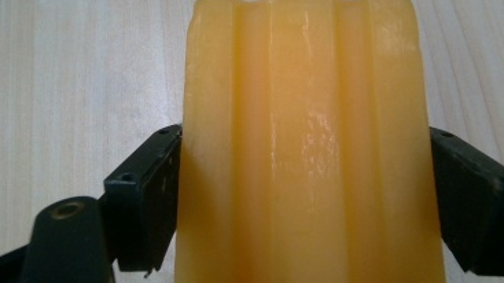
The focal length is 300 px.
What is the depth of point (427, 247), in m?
0.072
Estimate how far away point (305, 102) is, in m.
0.079
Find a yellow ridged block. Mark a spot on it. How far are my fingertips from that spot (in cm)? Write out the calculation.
Where the fingertips would meet: at (293, 135), depth ≈ 11.2 cm
Yellow ridged block: at (308, 205), depth ≈ 7.3 cm
Ahead = object depth - fingertip depth = 7.3 - 11.2 = -3.9 cm
Right of the fingertips ≈ 0.1 cm
Down from the fingertips ≈ 1.5 cm
Total distance = √(ahead² + right² + down²) = √((-3.9)² + 0.1² + 1.5²) = 4.2 cm
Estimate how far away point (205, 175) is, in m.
0.078
